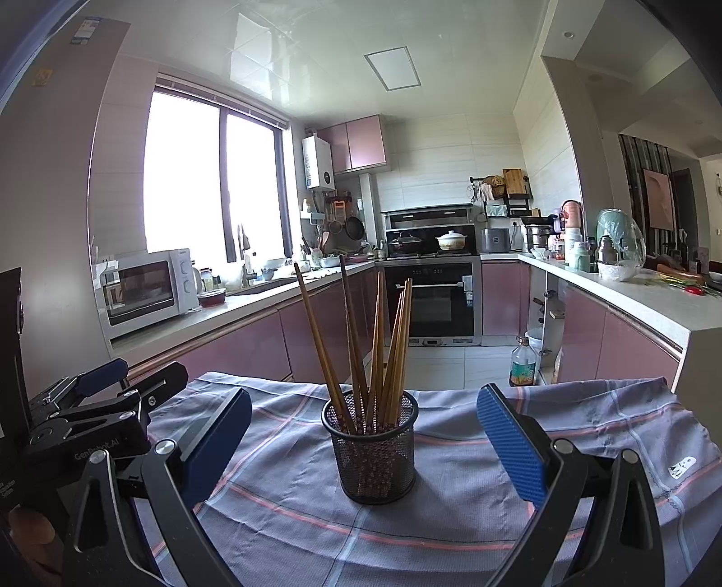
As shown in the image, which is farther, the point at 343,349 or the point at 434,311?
the point at 434,311

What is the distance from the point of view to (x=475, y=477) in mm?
245

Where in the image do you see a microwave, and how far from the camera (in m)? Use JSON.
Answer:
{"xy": [144, 289], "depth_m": 0.745}

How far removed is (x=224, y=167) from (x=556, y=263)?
2244 mm

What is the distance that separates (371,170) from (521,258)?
1.75 metres

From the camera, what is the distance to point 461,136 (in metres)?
2.34

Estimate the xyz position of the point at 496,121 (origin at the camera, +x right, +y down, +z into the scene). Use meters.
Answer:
(1.405, -2.017, 2.157)

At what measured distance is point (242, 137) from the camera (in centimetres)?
177.1

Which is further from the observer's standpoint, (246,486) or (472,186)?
(472,186)

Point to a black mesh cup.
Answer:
(370,446)

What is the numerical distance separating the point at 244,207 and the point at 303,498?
6.999ft

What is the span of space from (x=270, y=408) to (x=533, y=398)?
411 mm

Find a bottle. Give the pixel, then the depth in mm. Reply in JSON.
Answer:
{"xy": [523, 361], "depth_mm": 1512}

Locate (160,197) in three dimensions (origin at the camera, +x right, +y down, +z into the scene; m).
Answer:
(-1.146, -0.652, 1.161)

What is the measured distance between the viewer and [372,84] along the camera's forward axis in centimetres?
173.4

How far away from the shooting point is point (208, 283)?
1419 millimetres

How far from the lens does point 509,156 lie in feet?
7.36

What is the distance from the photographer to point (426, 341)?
2.51m

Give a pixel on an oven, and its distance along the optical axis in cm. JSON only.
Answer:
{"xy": [432, 302], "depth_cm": 239.3}

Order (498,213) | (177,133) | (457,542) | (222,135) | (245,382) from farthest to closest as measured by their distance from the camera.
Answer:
(498,213) > (222,135) > (177,133) > (245,382) > (457,542)

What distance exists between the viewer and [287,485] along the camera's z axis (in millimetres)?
265

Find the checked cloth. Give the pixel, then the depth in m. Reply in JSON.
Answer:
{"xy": [451, 510], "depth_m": 0.209}
